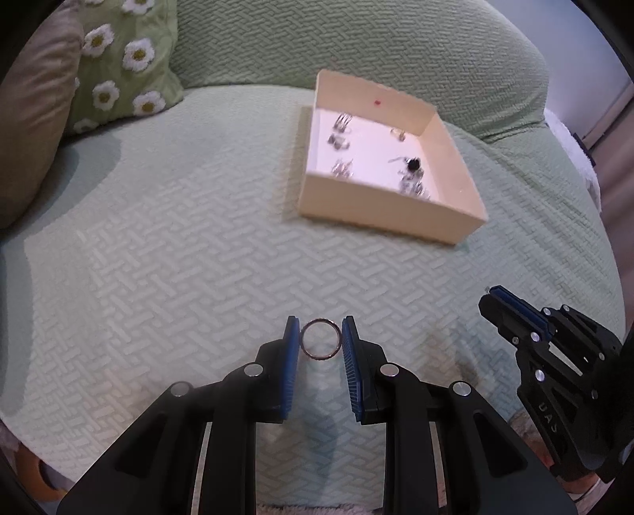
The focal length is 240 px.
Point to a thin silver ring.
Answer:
(320, 339)

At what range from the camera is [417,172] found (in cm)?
25.5

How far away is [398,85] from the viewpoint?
314mm

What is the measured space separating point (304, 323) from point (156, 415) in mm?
119

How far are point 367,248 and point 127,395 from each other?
221 millimetres

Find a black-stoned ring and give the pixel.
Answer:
(413, 163)

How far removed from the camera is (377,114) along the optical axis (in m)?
0.284

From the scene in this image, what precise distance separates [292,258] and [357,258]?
5.2 cm

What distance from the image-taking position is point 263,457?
0.389 feet

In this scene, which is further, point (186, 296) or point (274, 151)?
point (274, 151)

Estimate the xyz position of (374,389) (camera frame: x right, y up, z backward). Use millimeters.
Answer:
(19, -42, -72)

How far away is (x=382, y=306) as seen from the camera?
0.180 meters

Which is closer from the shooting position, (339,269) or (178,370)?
(178,370)

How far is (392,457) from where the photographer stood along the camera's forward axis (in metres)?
0.045

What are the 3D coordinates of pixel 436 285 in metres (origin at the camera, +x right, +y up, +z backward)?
(0.109, -0.020, -0.200)

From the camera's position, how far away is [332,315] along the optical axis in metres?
0.170

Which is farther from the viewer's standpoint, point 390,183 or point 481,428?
point 390,183

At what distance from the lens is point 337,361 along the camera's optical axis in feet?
0.515

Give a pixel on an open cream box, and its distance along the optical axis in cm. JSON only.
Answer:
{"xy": [377, 210], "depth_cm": 18.7}

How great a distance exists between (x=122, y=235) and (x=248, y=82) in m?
0.292
